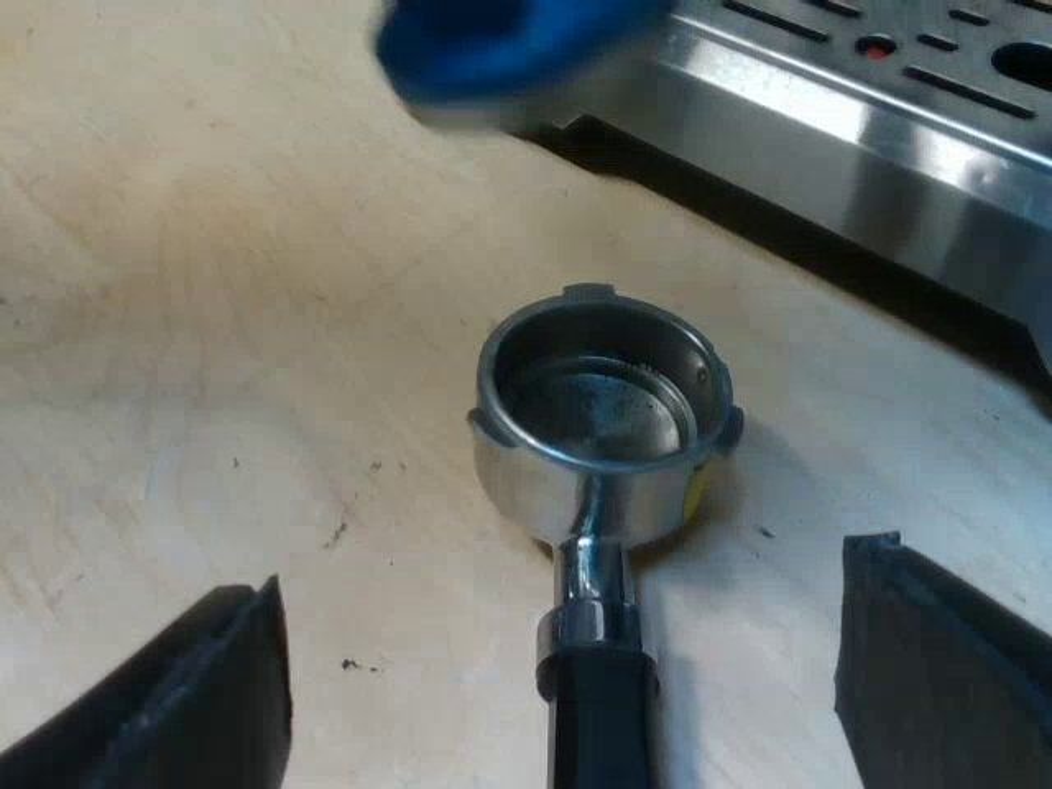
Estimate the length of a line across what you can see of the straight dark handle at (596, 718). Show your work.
Physical span ≈ 2.0 cm
Edges: (551, 718), (648, 718)
Apparent span = 648 - 551 = 97 px
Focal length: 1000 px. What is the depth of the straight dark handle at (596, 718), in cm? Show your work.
Depth = focal length × physical span / apparent span = 1000 × 2.0 / 97 = 20.6 cm
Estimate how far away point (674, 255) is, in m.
0.319
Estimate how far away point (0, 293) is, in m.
0.341
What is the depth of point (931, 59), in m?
0.271
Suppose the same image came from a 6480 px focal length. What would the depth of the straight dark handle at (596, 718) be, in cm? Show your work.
Depth = focal length × physical span / apparent span = 6480 × 2.0 / 97 = 133.6 cm
